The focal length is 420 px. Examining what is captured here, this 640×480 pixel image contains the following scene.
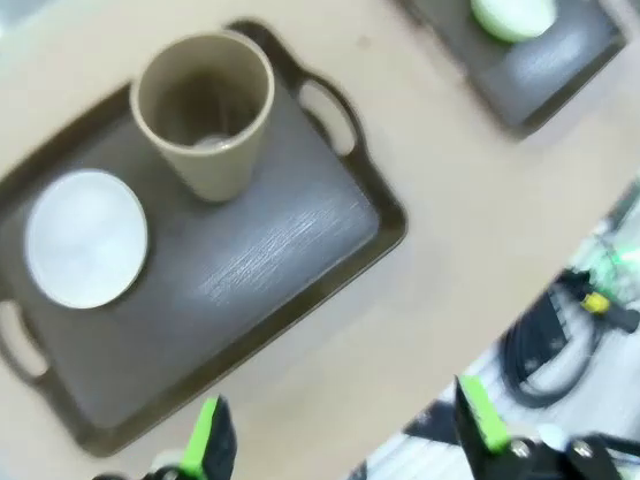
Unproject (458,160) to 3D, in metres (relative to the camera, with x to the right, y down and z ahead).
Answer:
(0.165, -0.095, 0.474)

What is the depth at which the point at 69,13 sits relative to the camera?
363 millimetres

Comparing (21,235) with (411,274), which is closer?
(21,235)

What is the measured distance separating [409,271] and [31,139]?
418 mm

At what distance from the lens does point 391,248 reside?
1.352ft

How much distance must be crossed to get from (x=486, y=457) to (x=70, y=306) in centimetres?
36.3

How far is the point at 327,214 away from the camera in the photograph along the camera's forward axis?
16.30 inches

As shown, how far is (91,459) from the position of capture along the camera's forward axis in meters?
0.32

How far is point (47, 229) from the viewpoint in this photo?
328 millimetres

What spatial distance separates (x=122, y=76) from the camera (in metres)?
0.37

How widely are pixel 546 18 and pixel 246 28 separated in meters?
0.39

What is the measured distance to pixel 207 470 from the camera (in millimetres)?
97

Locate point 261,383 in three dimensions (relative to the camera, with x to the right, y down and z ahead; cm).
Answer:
(-5.5, 13.7, 38.0)

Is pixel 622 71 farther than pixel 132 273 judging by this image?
Yes

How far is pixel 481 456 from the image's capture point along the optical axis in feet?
0.32

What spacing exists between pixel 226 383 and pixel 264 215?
0.16 meters

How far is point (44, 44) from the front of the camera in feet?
1.15

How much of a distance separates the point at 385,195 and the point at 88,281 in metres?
0.30

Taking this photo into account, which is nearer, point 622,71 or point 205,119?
point 205,119

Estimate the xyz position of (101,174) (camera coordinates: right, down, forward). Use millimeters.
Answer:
(-199, -61, 344)

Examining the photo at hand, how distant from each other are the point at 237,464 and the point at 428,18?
547 mm
